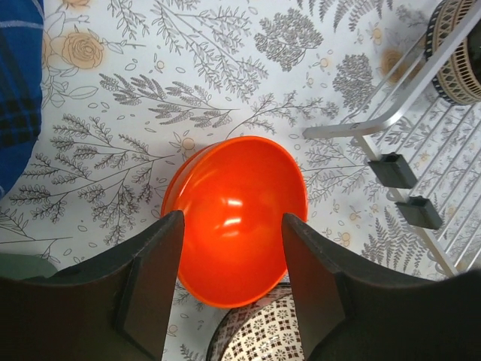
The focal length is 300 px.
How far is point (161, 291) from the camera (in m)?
0.107
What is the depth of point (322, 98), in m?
0.299
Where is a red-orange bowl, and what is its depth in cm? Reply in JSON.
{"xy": [237, 218], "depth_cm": 22.7}
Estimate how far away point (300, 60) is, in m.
0.286
